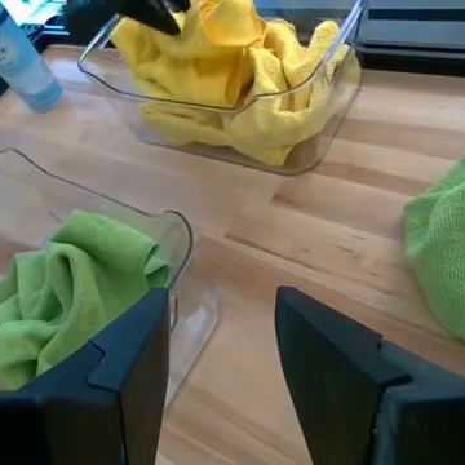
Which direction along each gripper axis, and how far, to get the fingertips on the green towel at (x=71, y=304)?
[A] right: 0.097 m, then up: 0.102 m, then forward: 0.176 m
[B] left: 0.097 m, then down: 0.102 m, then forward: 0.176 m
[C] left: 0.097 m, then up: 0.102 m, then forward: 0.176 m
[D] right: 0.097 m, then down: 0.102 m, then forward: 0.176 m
[B]
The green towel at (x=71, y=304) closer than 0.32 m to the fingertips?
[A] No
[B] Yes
[B]
